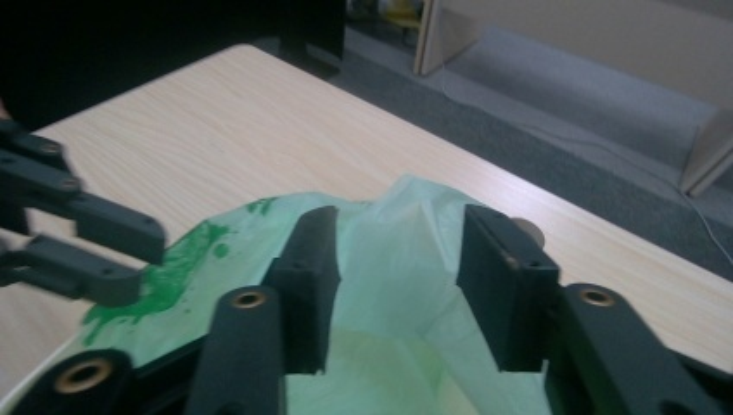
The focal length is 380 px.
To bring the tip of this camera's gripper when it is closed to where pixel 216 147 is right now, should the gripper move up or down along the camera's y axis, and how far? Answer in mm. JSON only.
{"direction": "up", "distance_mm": 82}

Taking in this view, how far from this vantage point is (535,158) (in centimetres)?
150.2

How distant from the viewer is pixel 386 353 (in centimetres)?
30.5

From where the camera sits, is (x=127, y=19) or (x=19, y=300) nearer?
(x=19, y=300)

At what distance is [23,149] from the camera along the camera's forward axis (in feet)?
0.546

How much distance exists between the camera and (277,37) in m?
1.595

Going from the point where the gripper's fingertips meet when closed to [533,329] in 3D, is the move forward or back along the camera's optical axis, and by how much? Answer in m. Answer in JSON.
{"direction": "back", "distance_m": 0.038}

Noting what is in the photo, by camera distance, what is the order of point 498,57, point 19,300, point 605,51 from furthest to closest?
point 498,57
point 605,51
point 19,300

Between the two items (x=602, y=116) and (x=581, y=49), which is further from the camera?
(x=602, y=116)

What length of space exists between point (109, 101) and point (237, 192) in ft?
0.878

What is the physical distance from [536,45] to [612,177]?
1077mm

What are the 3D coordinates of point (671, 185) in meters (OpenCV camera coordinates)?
(1.187, -0.086, 1.448)

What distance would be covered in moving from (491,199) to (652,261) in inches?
6.96

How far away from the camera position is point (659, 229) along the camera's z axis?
51.08 inches

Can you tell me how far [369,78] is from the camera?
1794 millimetres

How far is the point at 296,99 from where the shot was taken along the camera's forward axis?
0.549 metres

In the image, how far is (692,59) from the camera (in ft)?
3.899

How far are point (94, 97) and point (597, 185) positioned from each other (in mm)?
1718

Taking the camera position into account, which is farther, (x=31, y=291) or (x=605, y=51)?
(x=605, y=51)

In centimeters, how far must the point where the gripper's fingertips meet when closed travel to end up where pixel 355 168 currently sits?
35.4

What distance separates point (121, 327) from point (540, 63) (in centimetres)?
228.7

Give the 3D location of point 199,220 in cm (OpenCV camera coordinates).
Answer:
(-17.7, 1.3, 39.8)

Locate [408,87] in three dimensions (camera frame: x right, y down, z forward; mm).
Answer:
(200, -568, 1768)

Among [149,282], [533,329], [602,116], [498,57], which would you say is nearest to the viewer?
[533,329]

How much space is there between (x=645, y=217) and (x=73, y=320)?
1.614m

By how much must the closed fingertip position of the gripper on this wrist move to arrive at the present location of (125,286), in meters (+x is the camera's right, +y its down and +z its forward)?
(-0.105, 0.025, 0.037)

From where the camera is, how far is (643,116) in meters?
1.760
